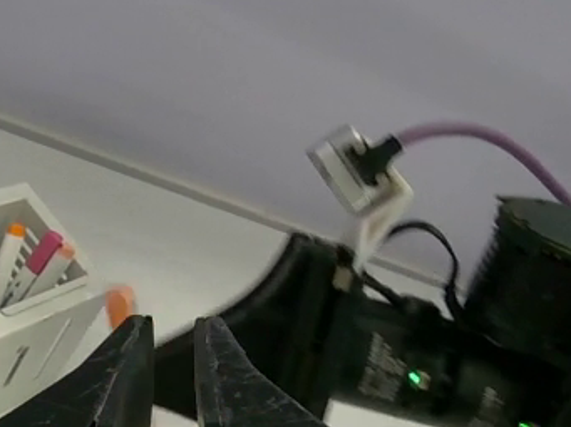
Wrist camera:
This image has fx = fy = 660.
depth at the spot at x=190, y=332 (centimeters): 32.6
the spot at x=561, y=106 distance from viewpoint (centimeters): 84.0
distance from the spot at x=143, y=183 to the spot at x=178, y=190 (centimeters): 6.1
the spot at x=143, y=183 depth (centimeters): 75.1
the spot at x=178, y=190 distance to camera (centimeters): 80.2
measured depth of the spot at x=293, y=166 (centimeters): 83.6
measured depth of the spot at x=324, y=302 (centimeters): 30.4
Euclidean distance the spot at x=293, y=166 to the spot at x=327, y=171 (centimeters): 51.5
